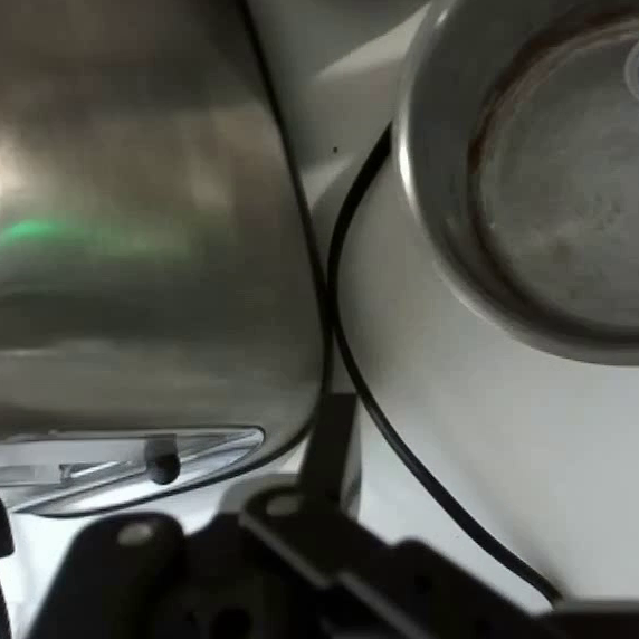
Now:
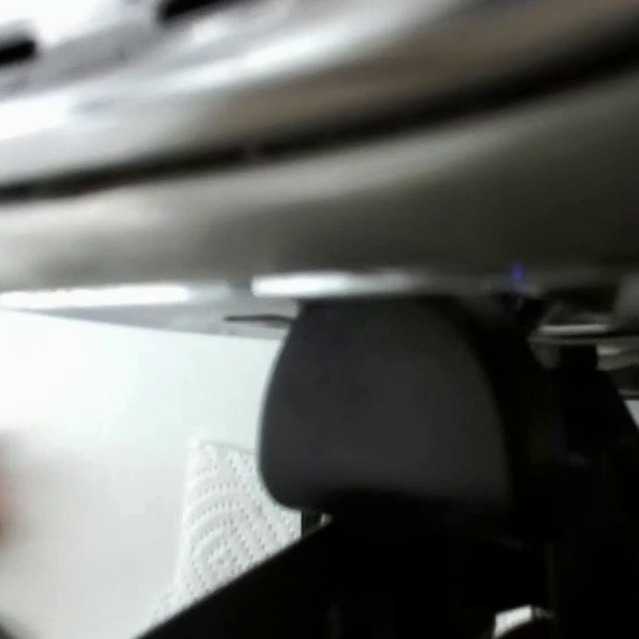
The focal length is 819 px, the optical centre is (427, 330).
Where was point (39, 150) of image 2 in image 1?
out of view
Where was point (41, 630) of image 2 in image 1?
out of view
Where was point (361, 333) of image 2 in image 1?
out of view
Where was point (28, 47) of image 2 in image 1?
out of view
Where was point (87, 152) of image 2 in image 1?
out of view
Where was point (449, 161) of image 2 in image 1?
out of view
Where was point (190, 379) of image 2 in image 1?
out of view
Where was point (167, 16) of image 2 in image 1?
out of view
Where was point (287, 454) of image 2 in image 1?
out of view
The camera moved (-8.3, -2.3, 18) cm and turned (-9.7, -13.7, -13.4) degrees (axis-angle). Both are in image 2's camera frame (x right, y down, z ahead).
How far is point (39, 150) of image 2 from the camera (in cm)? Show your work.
In image 1: out of view, so can't triangulate
Estimated depth ≈ 5.6 cm
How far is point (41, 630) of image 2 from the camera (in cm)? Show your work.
In image 1: out of view, so can't triangulate
Estimated depth ≈ 33.1 cm
